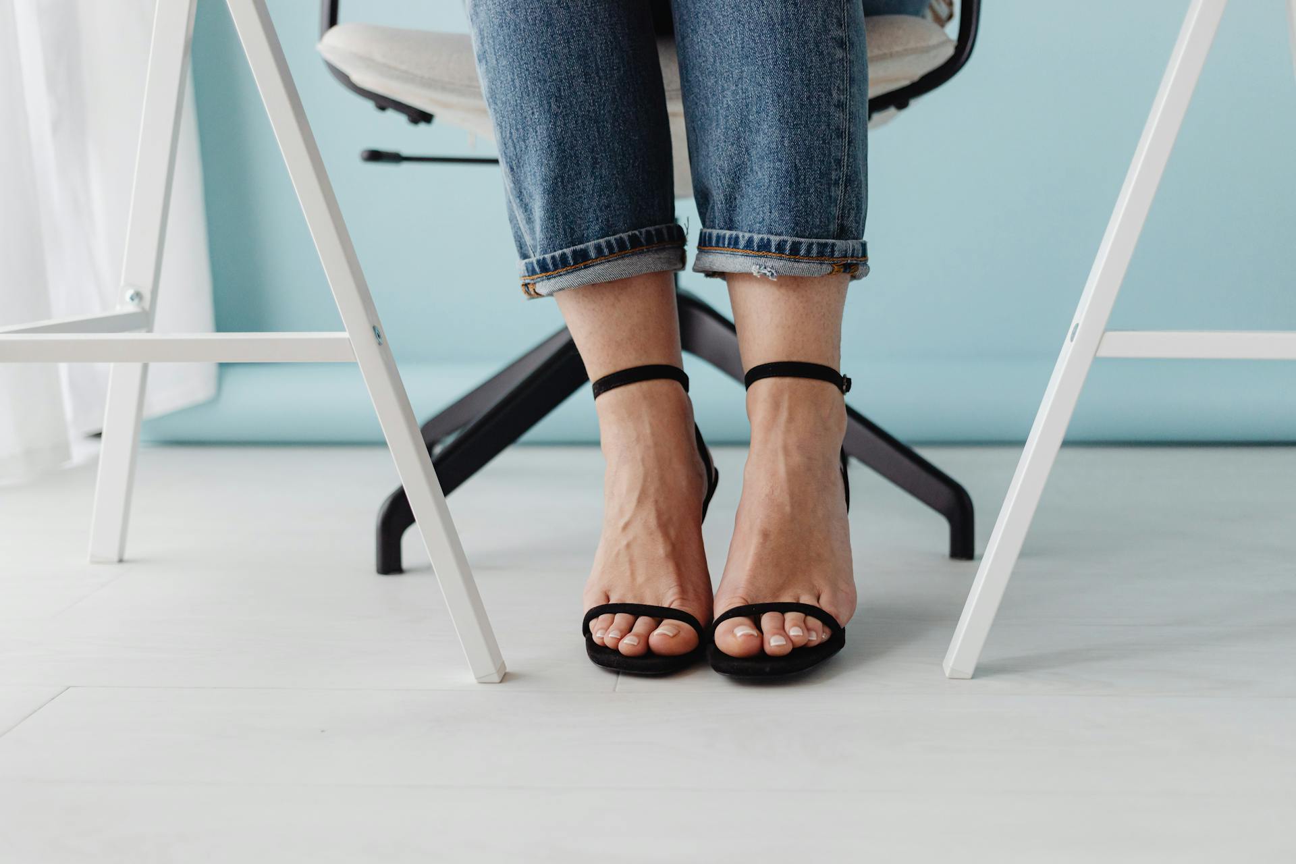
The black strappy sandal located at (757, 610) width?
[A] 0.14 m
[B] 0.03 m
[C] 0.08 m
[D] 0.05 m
C
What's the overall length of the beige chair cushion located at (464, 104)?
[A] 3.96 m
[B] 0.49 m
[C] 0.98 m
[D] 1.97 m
B
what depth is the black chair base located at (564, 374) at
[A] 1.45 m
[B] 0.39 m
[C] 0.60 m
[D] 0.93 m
A
